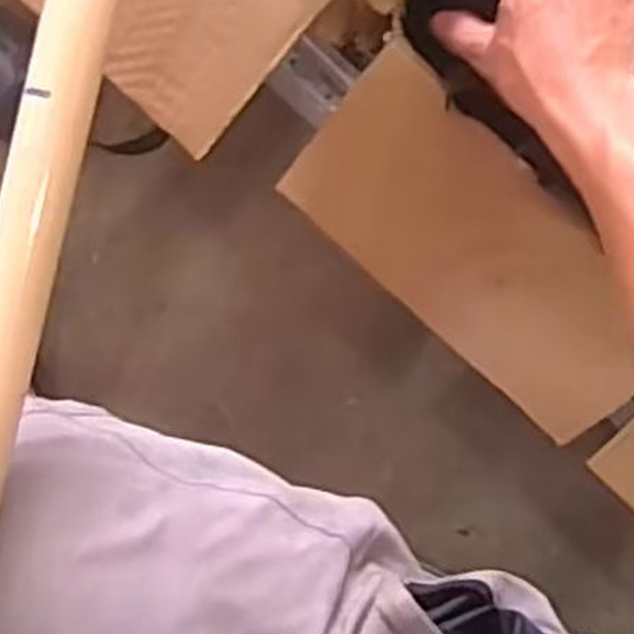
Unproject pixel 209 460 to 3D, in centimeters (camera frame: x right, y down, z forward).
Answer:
(-5.4, 7.2, 52.3)

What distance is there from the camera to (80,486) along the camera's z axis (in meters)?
0.45

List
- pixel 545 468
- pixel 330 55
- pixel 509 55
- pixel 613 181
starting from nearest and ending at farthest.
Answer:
pixel 613 181 → pixel 509 55 → pixel 330 55 → pixel 545 468

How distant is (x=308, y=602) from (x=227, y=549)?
0.140 feet

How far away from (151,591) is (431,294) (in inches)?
12.56

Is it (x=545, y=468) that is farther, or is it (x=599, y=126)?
(x=545, y=468)

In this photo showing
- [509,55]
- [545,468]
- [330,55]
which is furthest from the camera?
[545,468]

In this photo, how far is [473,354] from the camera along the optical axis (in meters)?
0.70

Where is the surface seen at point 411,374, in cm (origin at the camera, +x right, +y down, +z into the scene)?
(8.3, 5.0, 91.4)

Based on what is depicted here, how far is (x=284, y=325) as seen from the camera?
2.997 ft

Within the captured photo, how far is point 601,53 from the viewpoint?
0.53m

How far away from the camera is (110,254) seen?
0.90m

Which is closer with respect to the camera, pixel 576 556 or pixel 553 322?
pixel 553 322

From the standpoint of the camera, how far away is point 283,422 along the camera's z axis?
0.92 meters

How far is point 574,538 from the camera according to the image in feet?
3.00

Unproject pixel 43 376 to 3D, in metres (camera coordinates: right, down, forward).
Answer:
(-0.238, 0.053, 0.911)

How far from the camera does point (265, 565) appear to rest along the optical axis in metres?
0.46

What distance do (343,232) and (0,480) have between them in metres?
0.34

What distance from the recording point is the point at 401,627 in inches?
17.71

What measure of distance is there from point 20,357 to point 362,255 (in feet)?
1.07

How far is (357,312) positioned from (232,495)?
43.9cm

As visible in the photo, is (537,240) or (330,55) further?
(330,55)

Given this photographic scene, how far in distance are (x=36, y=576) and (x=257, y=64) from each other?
13.72 inches
